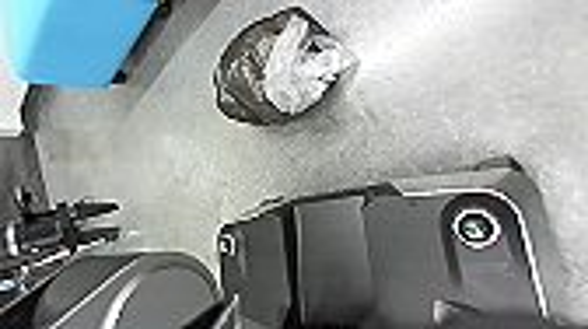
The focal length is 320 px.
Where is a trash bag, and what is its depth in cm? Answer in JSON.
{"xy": [243, 82], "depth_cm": 75.3}
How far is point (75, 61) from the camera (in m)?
1.24
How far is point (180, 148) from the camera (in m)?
1.33
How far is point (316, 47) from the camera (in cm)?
87.0
